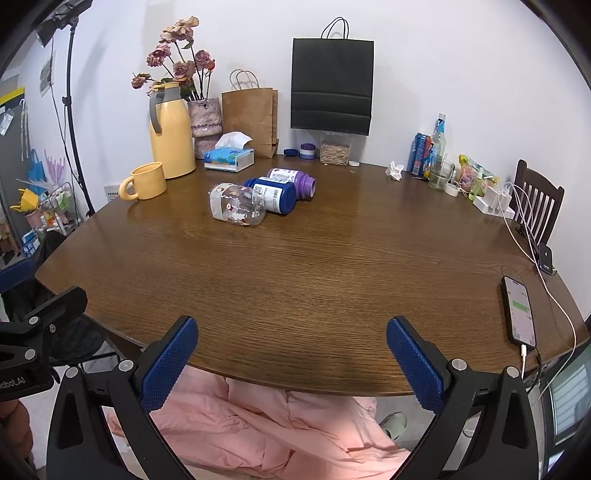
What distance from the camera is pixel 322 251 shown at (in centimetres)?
35.4

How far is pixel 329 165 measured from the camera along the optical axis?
72.5 cm

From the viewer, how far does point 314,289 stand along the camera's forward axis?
291 millimetres

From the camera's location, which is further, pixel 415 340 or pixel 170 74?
pixel 170 74

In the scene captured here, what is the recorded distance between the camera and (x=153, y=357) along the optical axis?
0.219 feet

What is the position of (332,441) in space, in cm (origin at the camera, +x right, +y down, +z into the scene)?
(4.3, 20.7, 17.7)

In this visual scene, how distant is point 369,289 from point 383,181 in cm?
47.1

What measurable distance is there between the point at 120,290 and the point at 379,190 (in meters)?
0.623

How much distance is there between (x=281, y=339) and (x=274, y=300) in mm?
57

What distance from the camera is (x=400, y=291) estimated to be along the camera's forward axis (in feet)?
0.948

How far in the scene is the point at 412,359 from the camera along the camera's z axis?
0.078m

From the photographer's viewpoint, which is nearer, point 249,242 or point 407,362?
point 407,362

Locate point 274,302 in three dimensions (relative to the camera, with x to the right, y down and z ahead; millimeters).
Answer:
(-22, 65, 271)

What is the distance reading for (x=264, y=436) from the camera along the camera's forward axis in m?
0.178

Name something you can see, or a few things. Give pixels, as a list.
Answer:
- phone (519, 314)

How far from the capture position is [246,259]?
1.092 ft

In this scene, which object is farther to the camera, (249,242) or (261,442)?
(249,242)

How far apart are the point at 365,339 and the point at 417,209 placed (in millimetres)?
409
